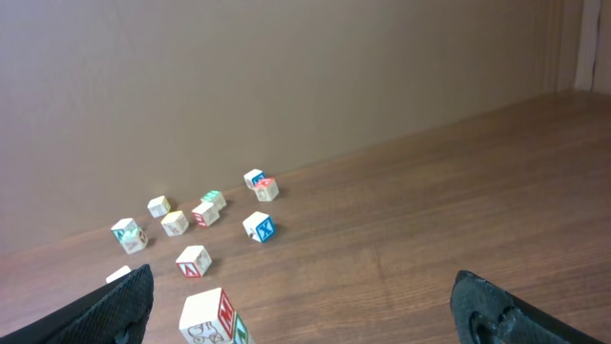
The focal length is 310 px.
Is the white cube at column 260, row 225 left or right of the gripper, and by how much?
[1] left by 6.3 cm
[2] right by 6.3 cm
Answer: [1] left by 6.3 cm
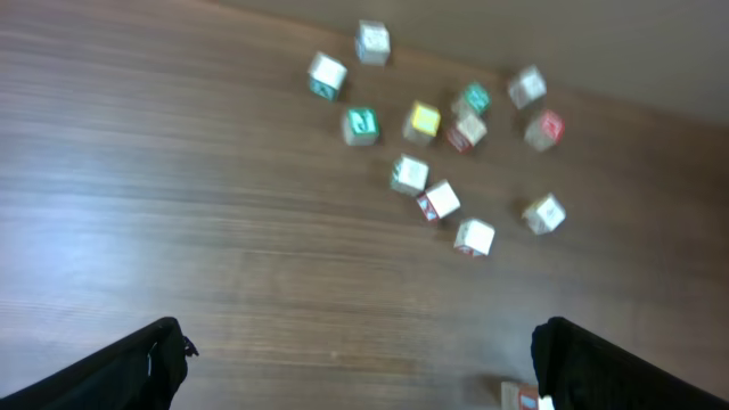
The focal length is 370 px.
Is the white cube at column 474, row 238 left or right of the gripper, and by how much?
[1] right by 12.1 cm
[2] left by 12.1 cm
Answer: [1] right by 12.1 cm
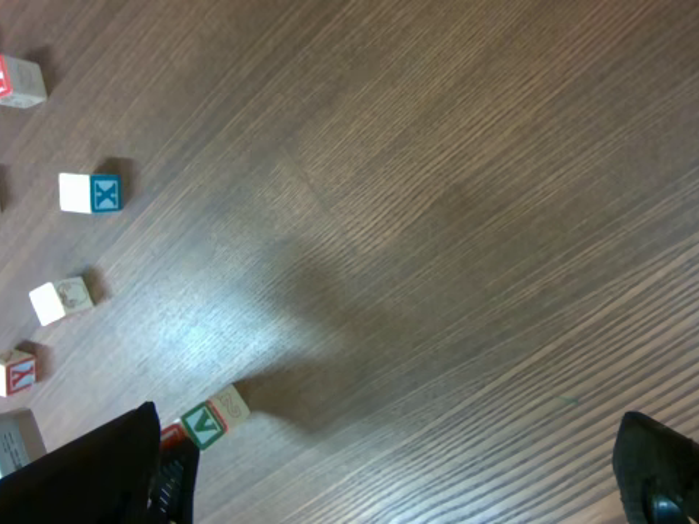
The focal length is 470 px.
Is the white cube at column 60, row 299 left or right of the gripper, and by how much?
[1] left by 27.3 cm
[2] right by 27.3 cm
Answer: [1] left by 27.3 cm
